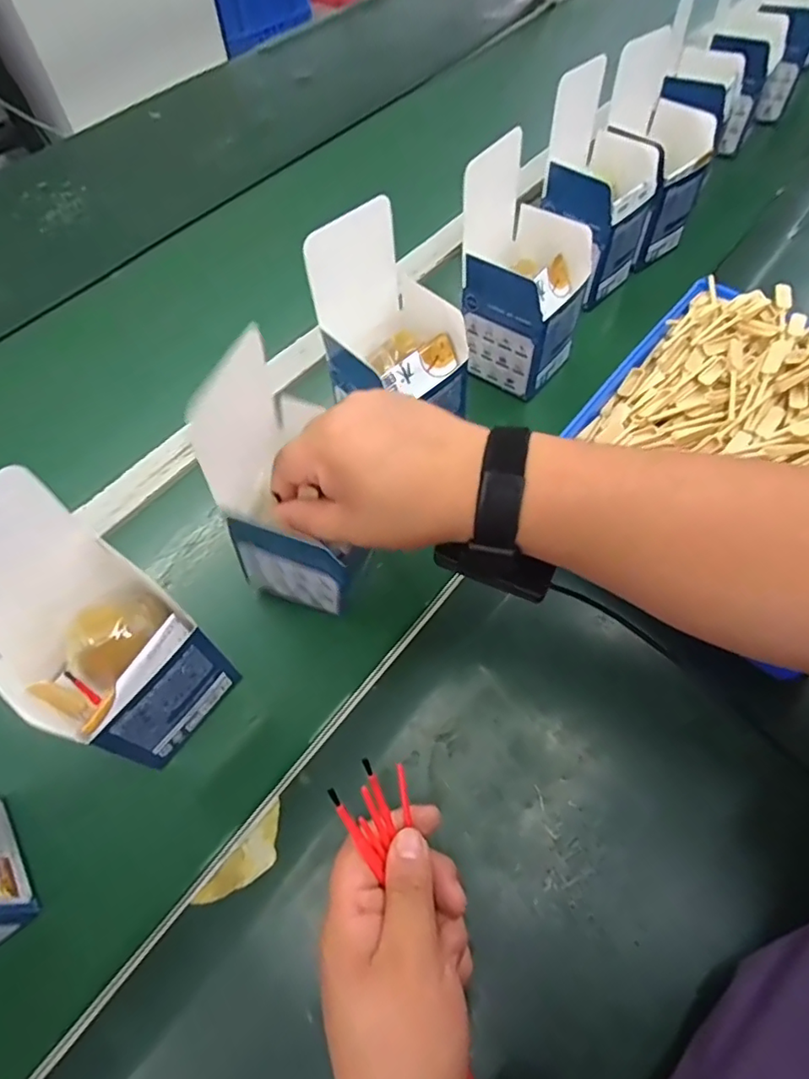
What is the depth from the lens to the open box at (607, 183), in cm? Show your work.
Opposite edges: (604, 57), (586, 309)
Real size across the view ~ 24.6 cm
Size in pixels = sqrt((604 - 586)**2 + (309 - 57)**2) = 253 px
Focal length ~ 560 px
Distance from the camera = focal length * real size / size in pixels = 560 * 24.6 / 253 = 54.5 cm
